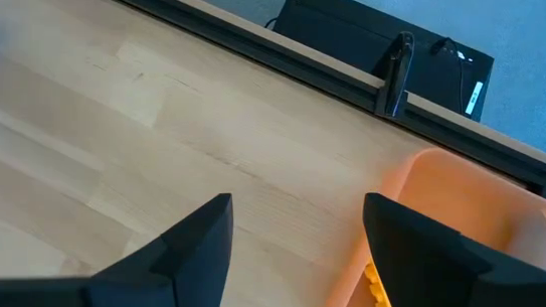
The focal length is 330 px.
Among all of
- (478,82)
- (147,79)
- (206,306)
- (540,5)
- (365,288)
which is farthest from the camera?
(540,5)

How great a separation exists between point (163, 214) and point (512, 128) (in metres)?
1.27

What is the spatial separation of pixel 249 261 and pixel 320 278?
6.7cm

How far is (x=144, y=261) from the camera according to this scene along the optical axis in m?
0.06

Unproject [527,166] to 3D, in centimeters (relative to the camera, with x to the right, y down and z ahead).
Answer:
(23.0, 1.2, 29.5)

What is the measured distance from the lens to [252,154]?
31.3cm

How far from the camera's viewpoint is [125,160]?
312 mm

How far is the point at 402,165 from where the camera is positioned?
309 mm

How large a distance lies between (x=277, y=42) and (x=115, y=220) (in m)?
0.23

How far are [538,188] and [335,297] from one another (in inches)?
8.25

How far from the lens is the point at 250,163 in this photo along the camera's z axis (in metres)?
0.31

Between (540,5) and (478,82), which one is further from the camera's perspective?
(540,5)

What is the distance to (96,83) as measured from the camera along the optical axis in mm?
321

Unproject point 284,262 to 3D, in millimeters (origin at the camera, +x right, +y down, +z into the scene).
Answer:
(10, 101, 302)

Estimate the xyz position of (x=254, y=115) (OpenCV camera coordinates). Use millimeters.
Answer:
(-18, -37, 316)

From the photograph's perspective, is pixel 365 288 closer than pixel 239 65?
Yes

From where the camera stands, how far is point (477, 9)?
1.20 meters

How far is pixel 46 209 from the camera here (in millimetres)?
307

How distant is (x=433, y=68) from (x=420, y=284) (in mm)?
731

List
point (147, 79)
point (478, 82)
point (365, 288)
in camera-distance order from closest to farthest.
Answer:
point (365, 288) → point (147, 79) → point (478, 82)

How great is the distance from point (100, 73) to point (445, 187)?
1.153 ft

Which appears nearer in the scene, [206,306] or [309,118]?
[206,306]

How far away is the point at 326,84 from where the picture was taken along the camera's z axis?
301 millimetres
